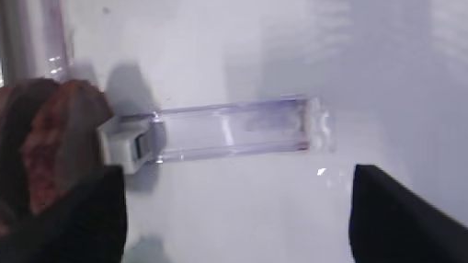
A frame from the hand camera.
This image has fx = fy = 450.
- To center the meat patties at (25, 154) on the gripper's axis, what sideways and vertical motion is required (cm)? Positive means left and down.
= +9.6, +2.8
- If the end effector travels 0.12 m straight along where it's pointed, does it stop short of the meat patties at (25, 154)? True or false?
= False.
